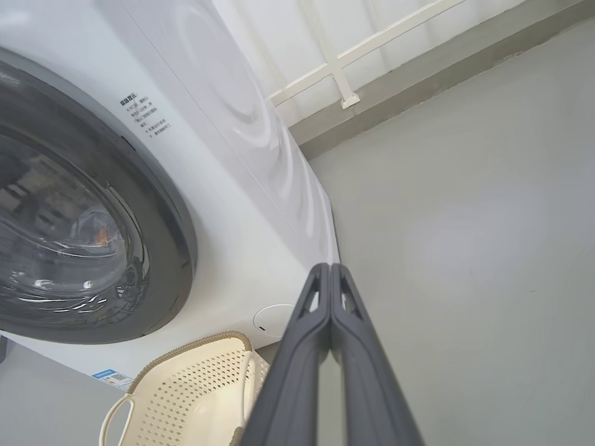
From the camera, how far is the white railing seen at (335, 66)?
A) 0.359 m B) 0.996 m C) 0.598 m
B) 0.996 m
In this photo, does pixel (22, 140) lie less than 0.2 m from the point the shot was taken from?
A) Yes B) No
B) No
